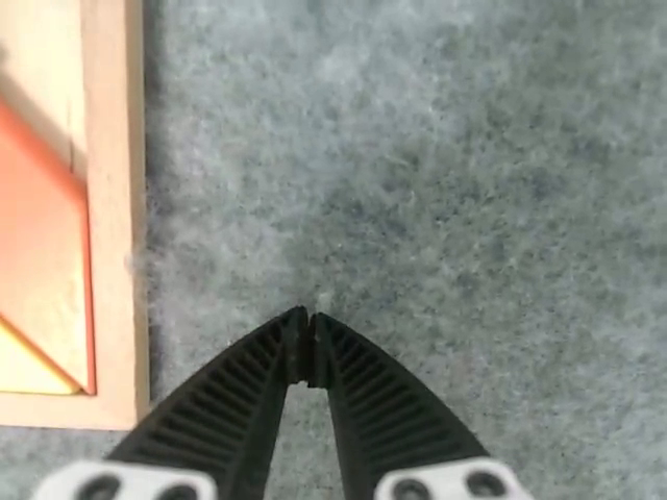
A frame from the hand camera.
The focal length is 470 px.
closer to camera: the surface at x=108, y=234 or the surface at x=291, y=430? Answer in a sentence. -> The surface at x=108, y=234 is closer to the camera.
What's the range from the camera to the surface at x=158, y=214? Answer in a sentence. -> I'd say 0.117 metres.
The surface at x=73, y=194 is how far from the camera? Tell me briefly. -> Depth: 0.107 metres.
